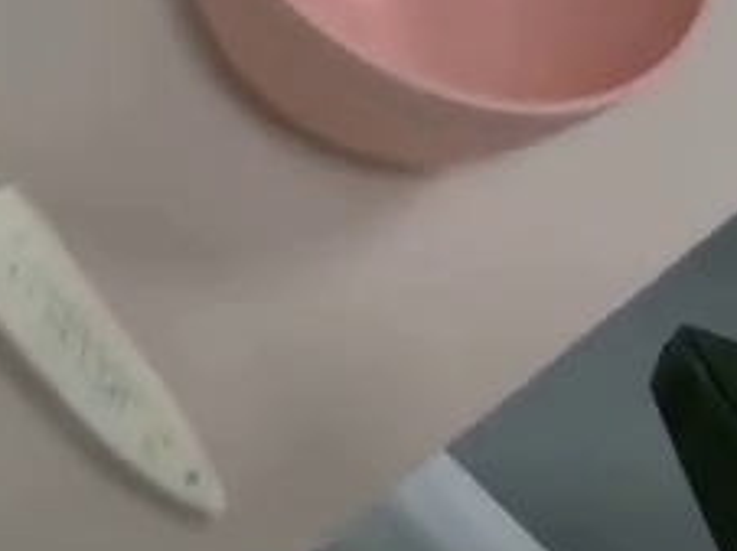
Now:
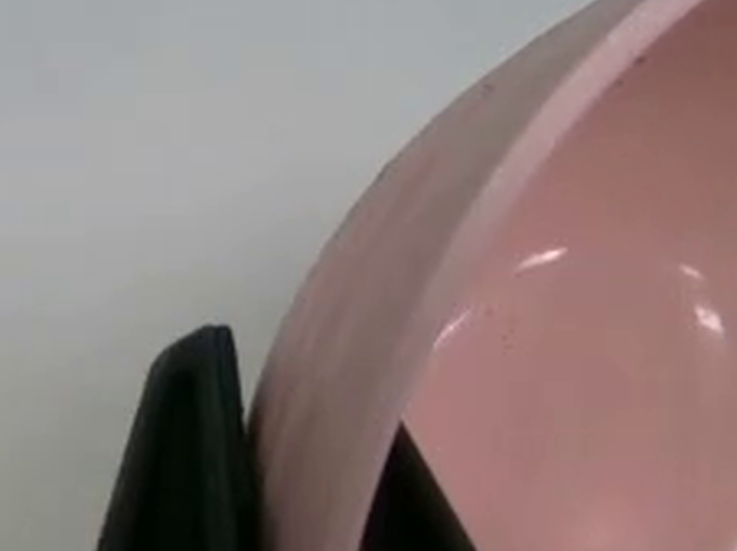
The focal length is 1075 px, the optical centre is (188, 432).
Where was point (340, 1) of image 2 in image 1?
out of view
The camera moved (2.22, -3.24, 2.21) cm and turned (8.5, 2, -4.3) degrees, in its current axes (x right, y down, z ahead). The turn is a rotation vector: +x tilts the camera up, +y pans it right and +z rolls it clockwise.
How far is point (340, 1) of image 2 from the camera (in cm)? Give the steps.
Same point in image 1: out of view, so can't triangulate
Depth ≈ 40.6 cm
